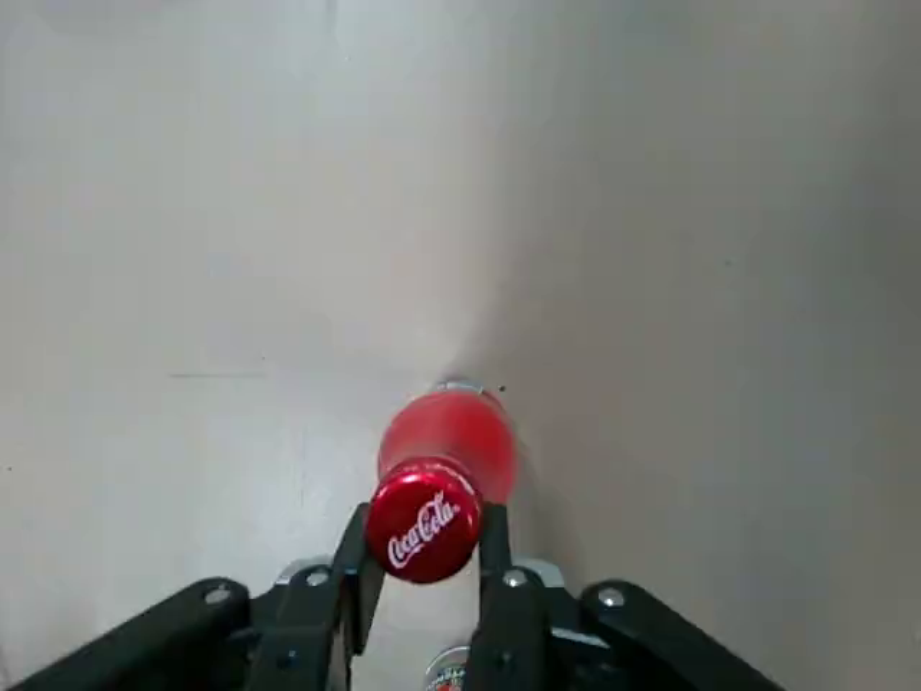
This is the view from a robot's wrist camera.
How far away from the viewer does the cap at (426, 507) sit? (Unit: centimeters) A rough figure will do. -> 13 cm
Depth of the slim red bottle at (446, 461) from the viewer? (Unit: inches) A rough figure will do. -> 5 in
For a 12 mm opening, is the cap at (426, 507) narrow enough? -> no
